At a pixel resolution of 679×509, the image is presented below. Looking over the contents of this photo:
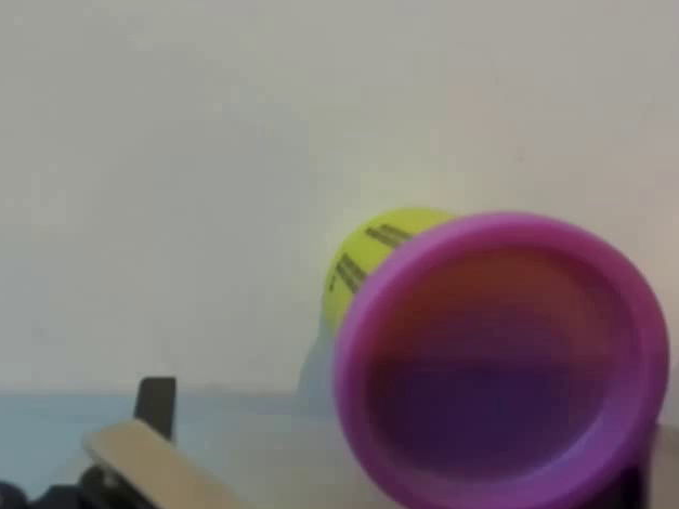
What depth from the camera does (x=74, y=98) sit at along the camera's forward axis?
156 millimetres

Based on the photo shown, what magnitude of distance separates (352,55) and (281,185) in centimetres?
2.9

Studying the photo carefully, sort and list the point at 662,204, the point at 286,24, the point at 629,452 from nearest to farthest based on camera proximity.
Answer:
the point at 629,452 < the point at 286,24 < the point at 662,204

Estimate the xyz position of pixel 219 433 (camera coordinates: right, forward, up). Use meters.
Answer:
(-0.027, 0.176, -0.041)

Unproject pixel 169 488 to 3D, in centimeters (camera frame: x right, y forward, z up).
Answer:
(-2.2, 10.2, -3.1)

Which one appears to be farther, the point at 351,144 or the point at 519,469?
the point at 351,144

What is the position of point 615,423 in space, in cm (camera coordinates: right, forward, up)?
(4.3, 13.4, -2.7)

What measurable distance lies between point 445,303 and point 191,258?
6.4cm

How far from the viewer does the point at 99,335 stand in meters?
0.166

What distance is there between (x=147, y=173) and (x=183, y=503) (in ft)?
0.270

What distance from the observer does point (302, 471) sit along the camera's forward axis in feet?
0.594

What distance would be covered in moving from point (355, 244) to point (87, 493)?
7.8 centimetres

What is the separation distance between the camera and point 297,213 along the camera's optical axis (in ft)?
0.553

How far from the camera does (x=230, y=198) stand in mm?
165

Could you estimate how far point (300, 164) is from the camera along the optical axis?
6.56 inches

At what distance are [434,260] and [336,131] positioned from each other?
5.6cm

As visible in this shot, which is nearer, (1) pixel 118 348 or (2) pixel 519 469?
(2) pixel 519 469

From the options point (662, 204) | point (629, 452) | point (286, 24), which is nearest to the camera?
point (629, 452)

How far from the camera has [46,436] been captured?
169mm

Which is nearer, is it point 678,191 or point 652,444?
point 652,444

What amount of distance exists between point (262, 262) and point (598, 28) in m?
0.081

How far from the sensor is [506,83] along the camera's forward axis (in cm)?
17.1

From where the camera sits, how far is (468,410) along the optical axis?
0.131m
